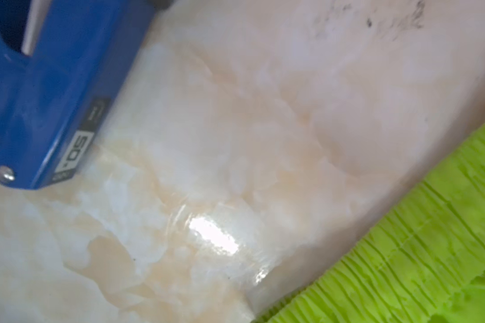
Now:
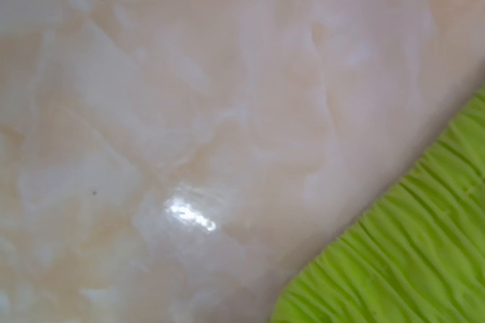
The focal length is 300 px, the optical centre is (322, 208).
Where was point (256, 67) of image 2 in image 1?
[319, 221]
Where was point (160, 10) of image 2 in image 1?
[274, 195]
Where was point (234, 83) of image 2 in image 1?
[307, 228]
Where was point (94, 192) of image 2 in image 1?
[228, 277]
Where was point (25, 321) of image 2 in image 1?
out of view
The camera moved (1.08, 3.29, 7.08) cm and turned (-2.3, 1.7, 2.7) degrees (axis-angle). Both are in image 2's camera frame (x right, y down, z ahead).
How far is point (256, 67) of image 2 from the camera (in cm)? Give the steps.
In image 1: (319, 221)
Lens distortion: small, but non-square pixels can throw off triangulation
Estimated depth ≈ 7.4 cm
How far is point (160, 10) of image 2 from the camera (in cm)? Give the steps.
In image 1: (274, 195)
Lens distortion: small, but non-square pixels can throw off triangulation
Estimated depth ≈ 7.0 cm
